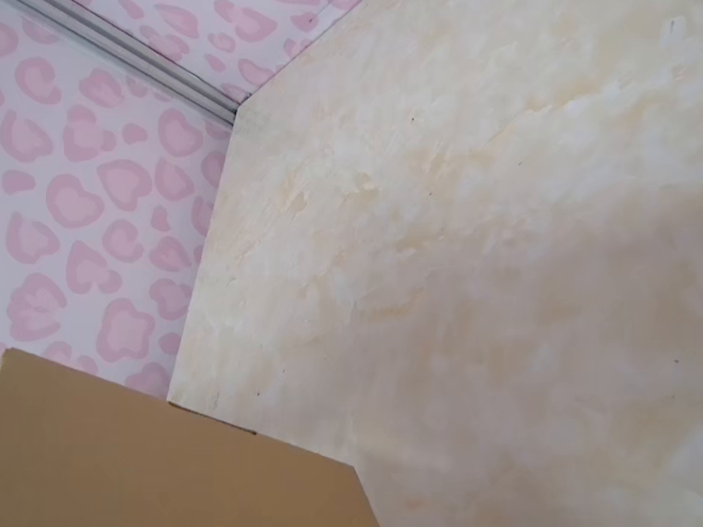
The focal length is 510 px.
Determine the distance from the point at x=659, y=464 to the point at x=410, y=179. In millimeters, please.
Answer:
269 mm
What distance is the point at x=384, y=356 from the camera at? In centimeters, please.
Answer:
37.0 cm
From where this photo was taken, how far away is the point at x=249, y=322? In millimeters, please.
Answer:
571 mm
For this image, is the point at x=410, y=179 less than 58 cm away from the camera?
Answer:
yes
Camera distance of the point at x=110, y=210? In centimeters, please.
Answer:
78.8 cm
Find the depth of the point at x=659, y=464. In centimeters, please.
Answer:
20.4 cm
